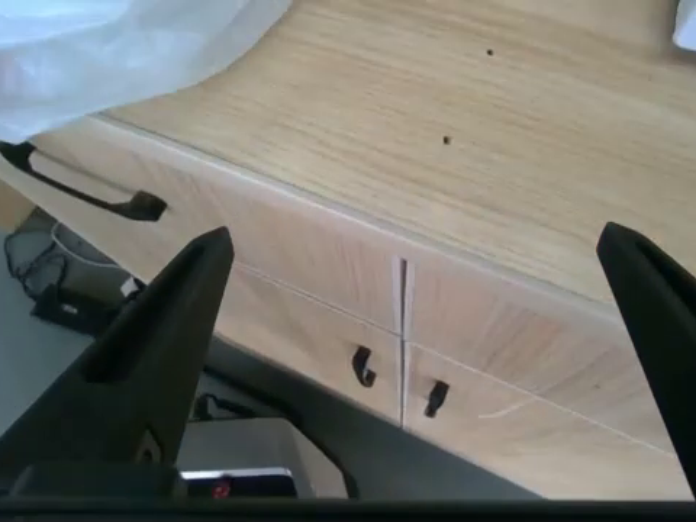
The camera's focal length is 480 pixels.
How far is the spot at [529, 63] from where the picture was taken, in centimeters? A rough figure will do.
24 centimetres.

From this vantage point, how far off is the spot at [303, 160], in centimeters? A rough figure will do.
22 centimetres.

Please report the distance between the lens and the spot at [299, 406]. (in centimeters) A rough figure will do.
108 centimetres.

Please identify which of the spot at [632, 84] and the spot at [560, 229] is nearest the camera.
The spot at [560, 229].

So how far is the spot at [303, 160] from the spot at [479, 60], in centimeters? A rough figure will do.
11 centimetres.

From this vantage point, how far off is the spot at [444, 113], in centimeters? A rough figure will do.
23 centimetres.

